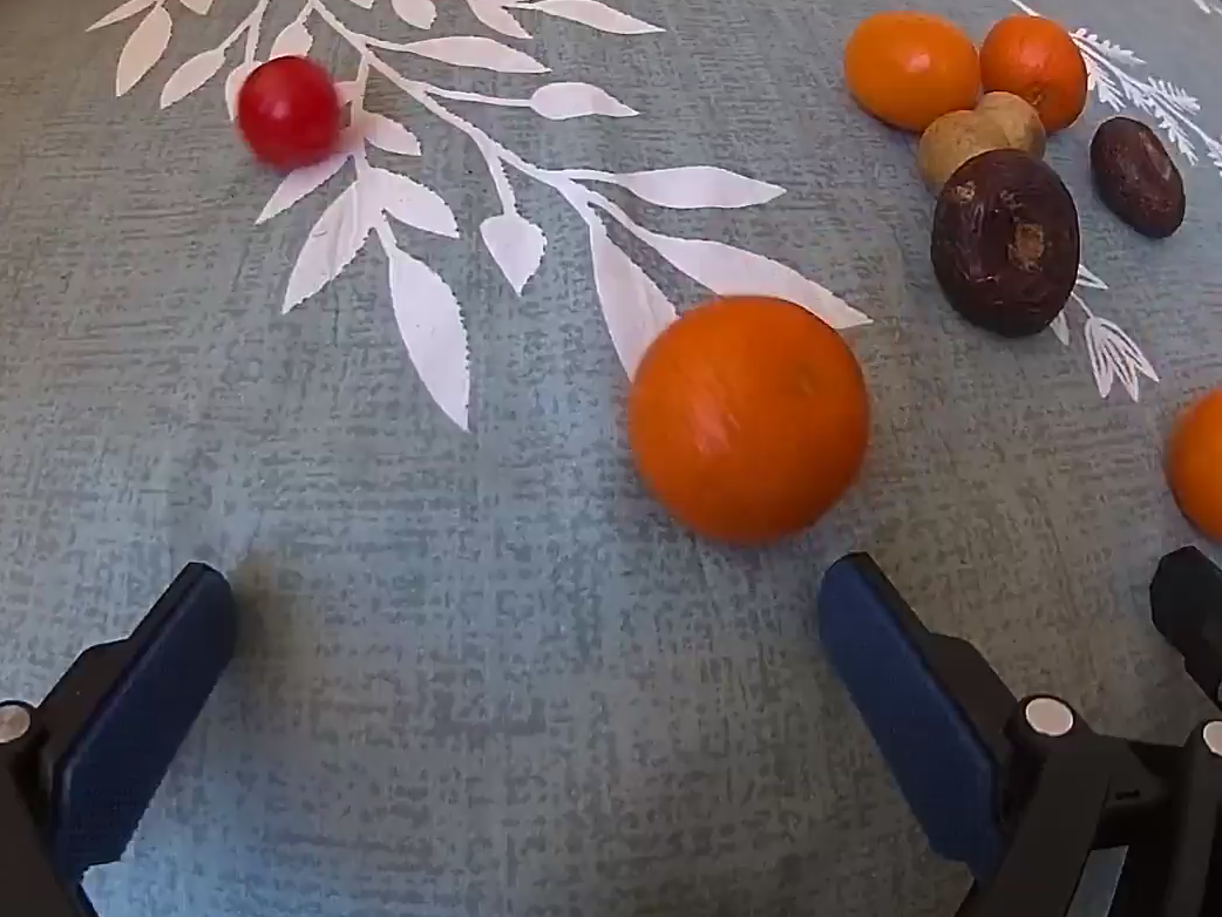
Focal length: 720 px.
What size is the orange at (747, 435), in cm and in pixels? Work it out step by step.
True size ≈ 3.8 cm
Endpoints: (747, 297), (747, 543)
Size in the image = 543 - 297 = 246 px
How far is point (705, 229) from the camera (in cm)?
15.9
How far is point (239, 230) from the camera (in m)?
0.162
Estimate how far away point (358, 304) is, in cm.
14.8
